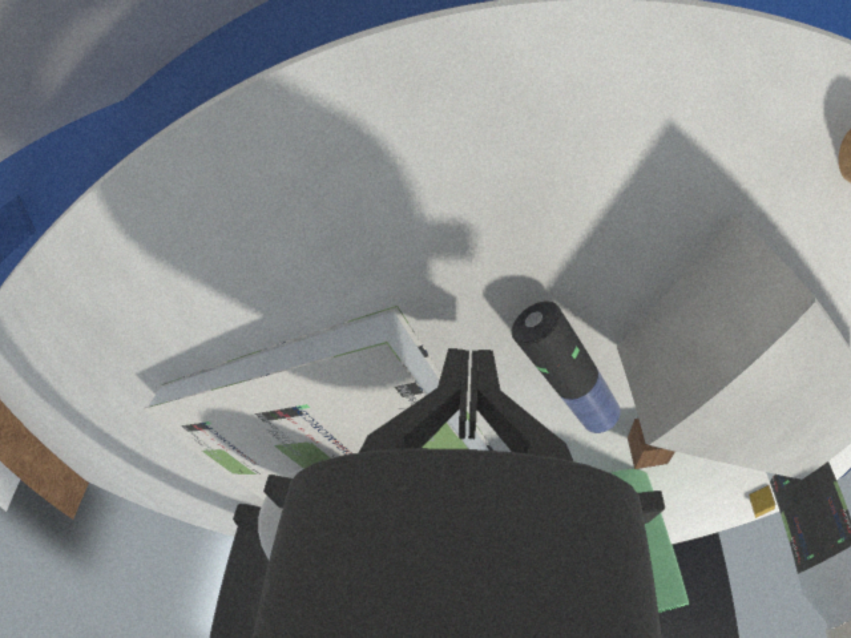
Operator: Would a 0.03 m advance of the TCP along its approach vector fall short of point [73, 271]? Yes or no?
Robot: No
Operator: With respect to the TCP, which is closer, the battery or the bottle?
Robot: battery
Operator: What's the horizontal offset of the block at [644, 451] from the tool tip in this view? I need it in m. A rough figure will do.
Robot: right 0.08
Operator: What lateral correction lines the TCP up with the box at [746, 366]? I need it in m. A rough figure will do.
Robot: right 0.07
